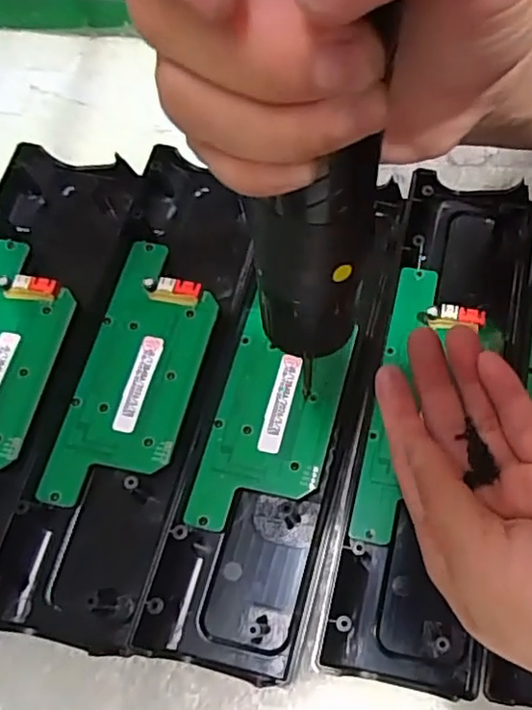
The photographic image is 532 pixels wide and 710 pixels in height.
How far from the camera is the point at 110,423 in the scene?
0.295 meters

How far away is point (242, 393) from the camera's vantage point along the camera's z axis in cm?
29.1

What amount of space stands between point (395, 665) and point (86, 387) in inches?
7.54

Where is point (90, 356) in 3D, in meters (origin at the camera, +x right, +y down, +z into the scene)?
(-0.081, 0.004, 0.312)

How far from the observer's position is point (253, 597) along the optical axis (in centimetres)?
25.8

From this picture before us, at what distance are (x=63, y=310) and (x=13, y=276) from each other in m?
0.030

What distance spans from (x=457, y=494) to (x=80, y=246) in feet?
0.805

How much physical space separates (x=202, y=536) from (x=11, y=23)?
0.366 m

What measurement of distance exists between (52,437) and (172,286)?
92mm

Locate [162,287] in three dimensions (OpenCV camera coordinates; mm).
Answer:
(-47, -31, 316)

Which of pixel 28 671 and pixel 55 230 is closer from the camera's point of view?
pixel 28 671

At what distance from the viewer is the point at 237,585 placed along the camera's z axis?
260 millimetres

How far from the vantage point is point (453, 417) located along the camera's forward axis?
22.5 cm

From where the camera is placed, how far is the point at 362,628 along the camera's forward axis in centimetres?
24.4

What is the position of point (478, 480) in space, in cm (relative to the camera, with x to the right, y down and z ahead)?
(8.3, 4.9, 21.7)

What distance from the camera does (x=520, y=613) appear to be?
159 mm

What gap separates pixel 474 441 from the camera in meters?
0.222

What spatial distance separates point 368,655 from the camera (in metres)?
0.237

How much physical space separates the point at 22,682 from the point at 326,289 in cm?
21.7
